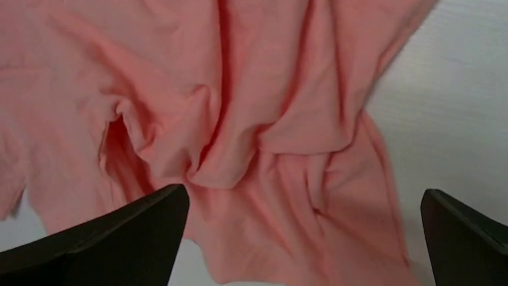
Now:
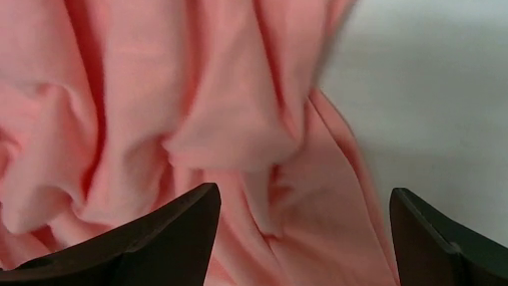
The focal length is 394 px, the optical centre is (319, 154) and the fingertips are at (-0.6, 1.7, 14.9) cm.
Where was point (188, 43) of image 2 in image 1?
[295, 70]
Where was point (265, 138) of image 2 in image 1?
[330, 134]
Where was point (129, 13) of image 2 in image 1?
[266, 49]
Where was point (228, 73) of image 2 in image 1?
[315, 90]
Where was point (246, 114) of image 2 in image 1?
[321, 116]
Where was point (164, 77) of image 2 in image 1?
[278, 88]
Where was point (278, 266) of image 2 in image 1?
[320, 234]
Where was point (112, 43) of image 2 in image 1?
[251, 65]
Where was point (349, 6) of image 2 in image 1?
[390, 61]
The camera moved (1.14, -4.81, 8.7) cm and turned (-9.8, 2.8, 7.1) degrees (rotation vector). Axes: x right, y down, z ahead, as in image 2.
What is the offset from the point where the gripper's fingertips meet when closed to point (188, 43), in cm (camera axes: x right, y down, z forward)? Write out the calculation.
In image 1: (295, 70)
Lens distortion: small
Corrected for the turn = (295, 70) rotated by (9.8, -2.8, -7.1) degrees = (259, 1)
Disparity in x = 259 - 188 = 71 px
Pixels from centre = 259 - 319 = -60 px
Depth = (focal length * move right - pixels from centre * move ahead) / disparity = (394 * 1.14 - (-60) * 8.7) / 71 = (449.16 - (-522)) / 71 = 971.16 / 71 = 13.7 cm
Right of the camera = (x - centre x) * depth / focal length = (188 - 319) * 13.7 / 394 = -4.6 cm
Down from the camera = (y - centre y) * depth / focal length = (43 - 154) * 13.7 / 394 = -3.9 cm
From the fingertips = (right, down, depth) - fingertips = (-4.6, -3.9, 13.7) - (-0.6, 1.7, 14.9) = (-4.0, -5.6, -1.2) cm
Between the fingers? no
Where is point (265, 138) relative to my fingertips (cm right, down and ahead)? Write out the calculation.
In image 1: (330, 134)
Lens distortion: small
Corrected for the turn = (330, 134) rotated by (9.8, -2.8, -7.1) degrees = (304, 65)
Disparity in y = 65 - 138 = -73 px
Pixels from centre = 65 - 154 = -89 px
Depth = (focal length * move down - pixels from centre * move ahead) / disparity = (394 * (-4.81) - (-89) * 8.7) / (-73) = (-1895.14 - (-774.3)) / (-73) = -1120.84 / (-73) = 15.4 cm
Right of the camera = (x - centre x) * depth / focal length = (265 - 319) * 15.4 / 394 = -2.1 cm
Down from the camera = (y - centre y) * depth / focal length = (138 - 154) * 15.4 / 394 = -0.6 cm
From the fingertips = (right, down, depth) - fingertips = (-2.1, -0.6, 15.4) - (-0.6, 1.7, 14.9) = (-1.5, -2.3, 0.5) cm
Between the fingers? no
